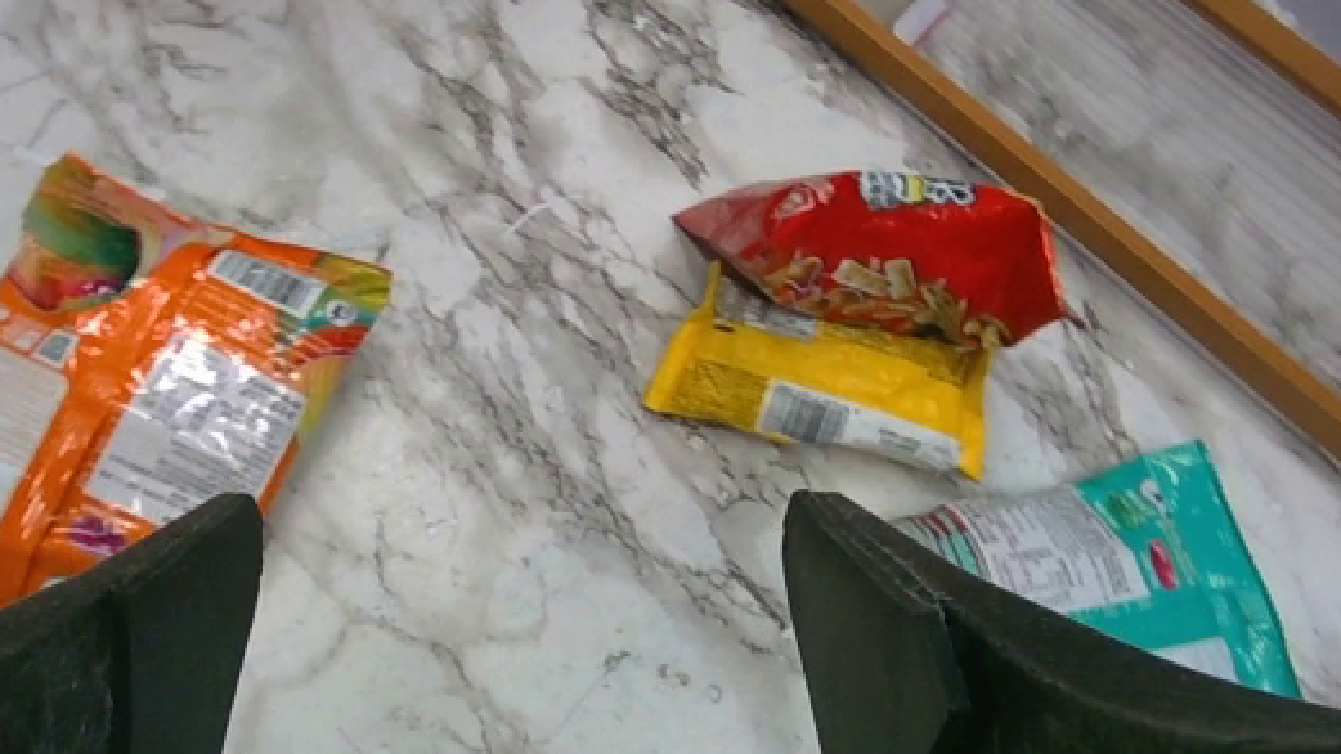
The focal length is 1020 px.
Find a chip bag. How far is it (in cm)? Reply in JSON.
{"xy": [876, 250], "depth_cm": 33.4}
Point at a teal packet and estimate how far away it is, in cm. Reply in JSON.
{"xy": [1133, 549], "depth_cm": 35.9}
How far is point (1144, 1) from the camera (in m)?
0.513
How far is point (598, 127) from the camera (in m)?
0.438
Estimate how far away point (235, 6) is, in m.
0.438
